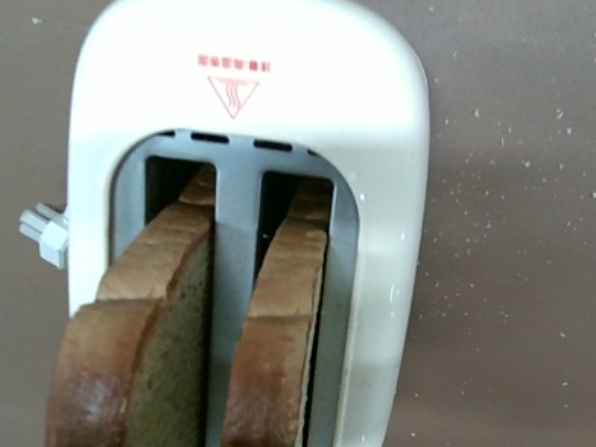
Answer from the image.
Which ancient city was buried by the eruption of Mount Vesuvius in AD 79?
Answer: Pompeii
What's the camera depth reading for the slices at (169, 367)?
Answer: 7.5 in
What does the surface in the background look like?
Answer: Plain brown with pale specks
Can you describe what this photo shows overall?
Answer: A white toaster with a grey top panel is seen from above on a brown surface. Two pieces of bread with brown crusts stick up out of its two slots. There is a red triangular warning symbol on its top, and small pale specks are scattered on the surface beside it.
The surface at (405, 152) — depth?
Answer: 7.8 in
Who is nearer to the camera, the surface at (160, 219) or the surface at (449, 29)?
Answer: the surface at (160, 219)
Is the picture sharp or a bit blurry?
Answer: A bit blurry
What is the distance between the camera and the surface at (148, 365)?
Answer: 6.6 in
